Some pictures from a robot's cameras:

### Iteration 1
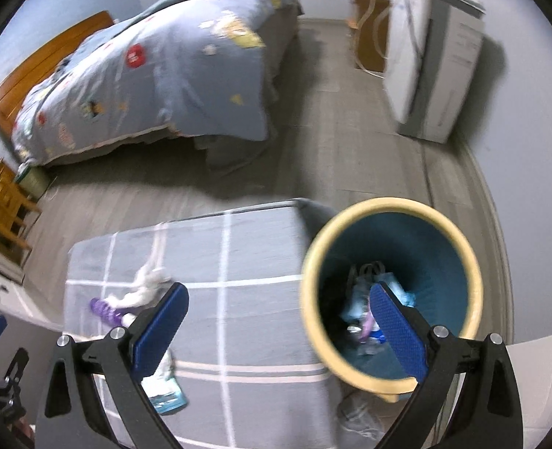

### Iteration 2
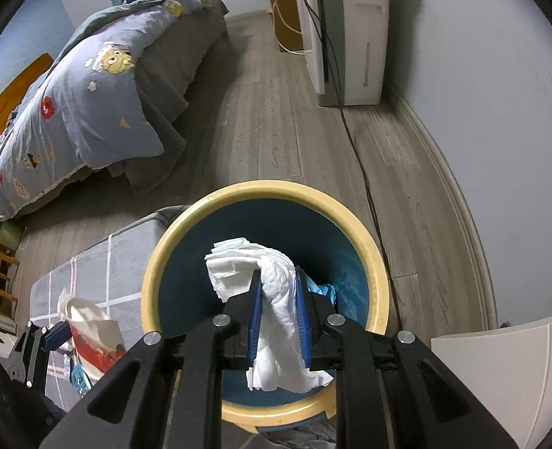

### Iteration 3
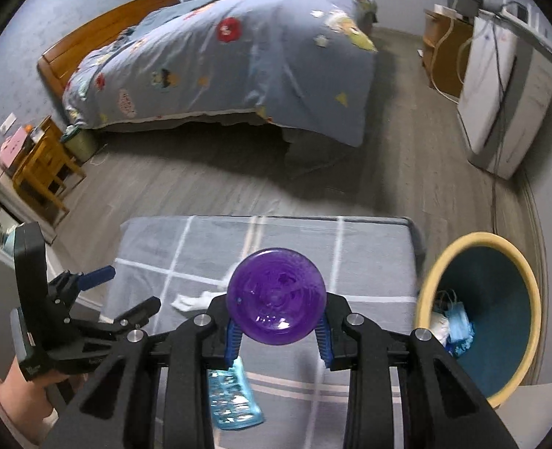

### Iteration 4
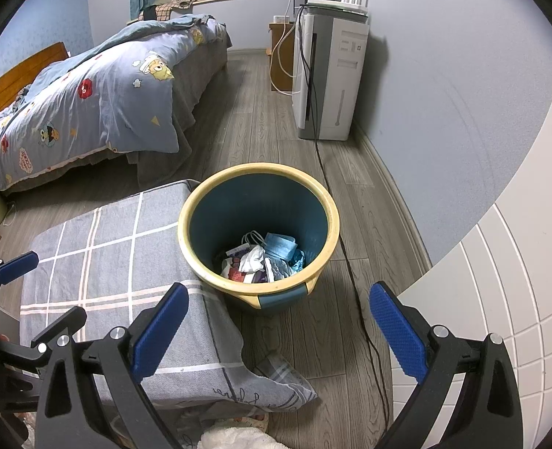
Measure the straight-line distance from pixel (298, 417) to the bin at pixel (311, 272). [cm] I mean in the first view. Approx. 18.7 cm
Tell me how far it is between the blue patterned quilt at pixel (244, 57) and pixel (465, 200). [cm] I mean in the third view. Approx. 76.4 cm
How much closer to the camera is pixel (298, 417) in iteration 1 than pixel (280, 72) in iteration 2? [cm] 68.7 cm
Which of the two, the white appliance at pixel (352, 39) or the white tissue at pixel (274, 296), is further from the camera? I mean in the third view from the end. The white appliance
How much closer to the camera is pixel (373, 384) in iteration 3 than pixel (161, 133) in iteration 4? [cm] 54.5 cm
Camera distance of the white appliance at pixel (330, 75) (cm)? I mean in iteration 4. Approx. 71.1 cm
